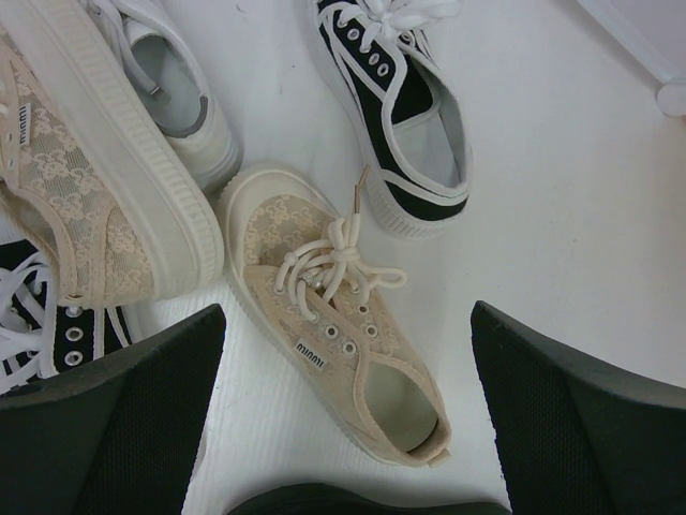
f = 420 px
Let me know the depth of point (191, 341). Reply in plain English. -> Measured from the camera, point (191, 341) is 11.7 cm away.
Tell me the distance from the viewpoint to point (264, 192). Reply in plain English. -> The distance between the lens and point (264, 192) is 29.5 cm.
is point (145, 379) behind point (427, 92) depth-wise -> Nope.
Camera-to-point (20, 142) range? Reply in plain English. -> The z-distance from the camera to point (20, 142) is 21.8 cm.
Depth order question: does point (498, 265) come after point (261, 221) going away from the camera? -> Yep.
How far are point (427, 92) and point (20, 142) from each other? Reply in plain English. -> Point (20, 142) lies at a distance from point (427, 92) of about 26.6 cm.
